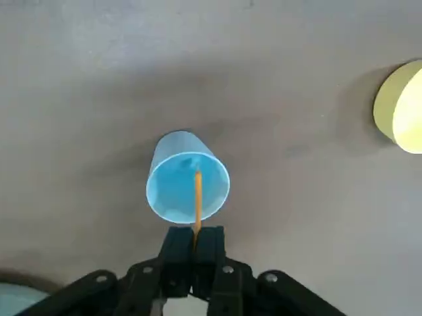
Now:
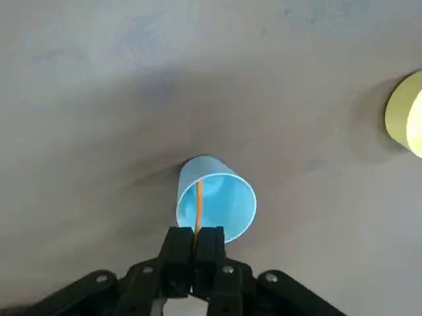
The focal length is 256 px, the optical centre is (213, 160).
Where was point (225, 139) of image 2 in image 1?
[204, 118]
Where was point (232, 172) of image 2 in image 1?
[207, 151]
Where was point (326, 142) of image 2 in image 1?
[310, 130]
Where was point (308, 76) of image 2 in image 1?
[295, 58]
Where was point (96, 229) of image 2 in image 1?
[65, 202]
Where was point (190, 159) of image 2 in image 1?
[166, 136]
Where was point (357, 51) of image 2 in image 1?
[348, 36]
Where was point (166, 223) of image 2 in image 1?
[139, 201]
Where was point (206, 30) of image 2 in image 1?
out of view
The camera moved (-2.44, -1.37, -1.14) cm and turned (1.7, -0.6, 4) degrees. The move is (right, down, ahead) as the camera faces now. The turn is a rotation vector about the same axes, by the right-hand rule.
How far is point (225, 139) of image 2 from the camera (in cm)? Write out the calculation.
Match in image 1: (204, 118)
Lens distortion: small
With the camera's turn undone = (204, 118) rotated by (-1.7, 0.6, -4) degrees = (204, 126)
Disparity in x = 204 - 225 = -21 px
Pixels from centre = 204 - 213 = -9 px
Depth = (focal length * move right - pixels from centre * move ahead) / disparity = (256 * (-2.44) - (-9) * (-1.14)) / (-21) = (-624.64 - 10.26) / (-21) = -634.9 / (-21) = 30.2 cm
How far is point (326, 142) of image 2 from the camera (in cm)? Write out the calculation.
Match in image 1: (310, 130)
Lens distortion: small
With the camera's turn undone = (310, 130) rotated by (-1.7, 0.6, -4) degrees = (311, 131)
Disparity in x = 311 - 326 = -15 px
Pixels from centre = 311 - 213 = 98 px
Depth = (focal length * move right - pixels from centre * move ahead) / disparity = (256 * (-2.44) - 98 * (-1.14)) / (-15) = (-624.64 - (-111.72)) / (-15) = -512.92 / (-15) = 34.2 cm
